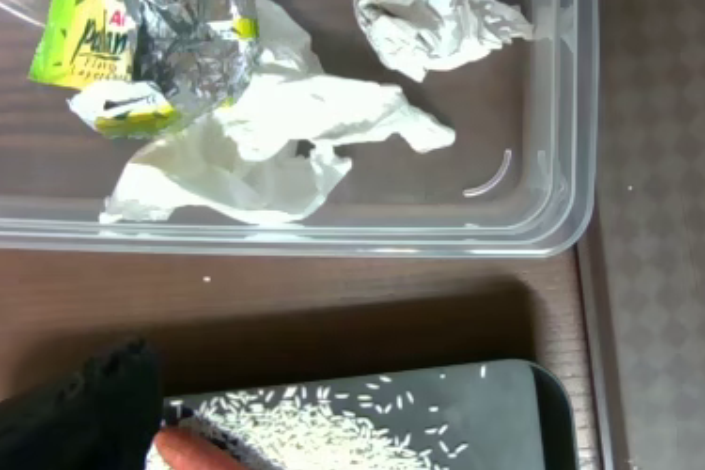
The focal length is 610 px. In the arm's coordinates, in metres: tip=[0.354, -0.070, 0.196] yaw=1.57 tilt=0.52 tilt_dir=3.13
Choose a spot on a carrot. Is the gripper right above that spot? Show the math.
Carrot: at (200, 461)
Where the gripper would land: (440, 246)
Gap right in the picture ≈ -0.110 m
Gap up in the picture ≈ -0.099 m
Picture right, in the arm's axes = (cos(yaw), sin(yaw)) = (cos(1.57), sin(1.57)) = (0.001, 1.000)
Picture up, in the arm's axes = (-sin(yaw), cos(yaw)) = (-1.000, 0.001)
Move = gap right × picture right + gap up × picture up = -0.110 × (0.001, 1.000) + (-0.099) × (-1.000, 0.001) = (0.099, -0.110) m
Target = tip + move = (0.354, -0.070) + (0.099, -0.110) = (0.453, -0.180) m
Distance to move = √(0.099² + (-0.110)²) = 0.148 m
Lined up (within 0.02 m)? 0.148 ≥ 0.02, so no
